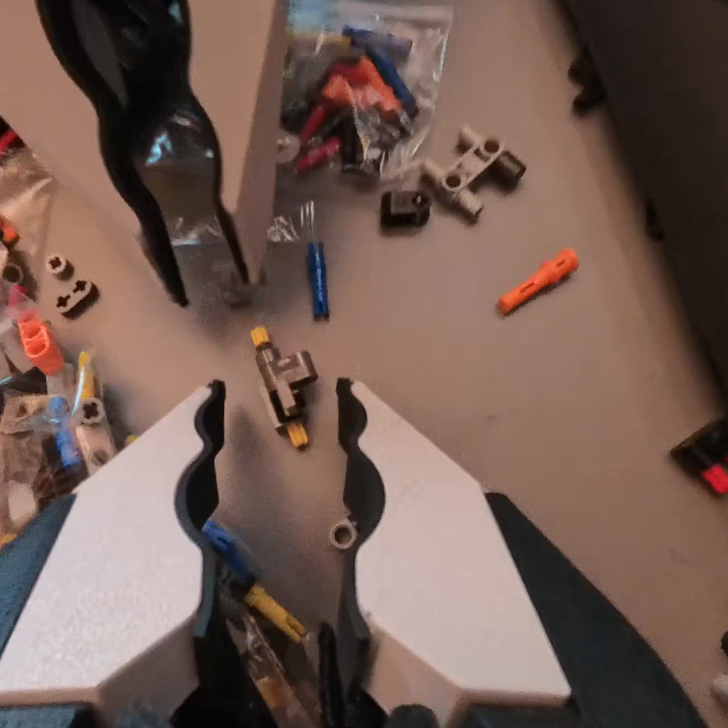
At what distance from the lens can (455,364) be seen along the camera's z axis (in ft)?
0.55

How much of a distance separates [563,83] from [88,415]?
184 millimetres

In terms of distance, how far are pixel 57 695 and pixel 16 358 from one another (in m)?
0.12

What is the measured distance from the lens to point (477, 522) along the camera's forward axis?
8.8cm

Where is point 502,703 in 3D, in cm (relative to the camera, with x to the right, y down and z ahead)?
(1.6, 4.1, 6.0)

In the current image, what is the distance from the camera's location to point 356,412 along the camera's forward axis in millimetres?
120

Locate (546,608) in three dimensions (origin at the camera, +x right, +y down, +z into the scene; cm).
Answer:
(2.5, 3.5, 7.3)

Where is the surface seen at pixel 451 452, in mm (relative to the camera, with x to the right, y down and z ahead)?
(25, 27, 158)

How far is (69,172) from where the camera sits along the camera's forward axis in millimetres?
119

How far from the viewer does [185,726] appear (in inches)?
4.79

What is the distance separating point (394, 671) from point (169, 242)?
0.387ft

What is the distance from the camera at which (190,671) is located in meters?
0.06

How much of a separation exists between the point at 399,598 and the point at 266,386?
0.10 meters

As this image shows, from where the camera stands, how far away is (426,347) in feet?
0.55

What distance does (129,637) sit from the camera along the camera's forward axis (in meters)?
0.06

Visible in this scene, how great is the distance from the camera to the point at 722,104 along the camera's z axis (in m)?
0.17
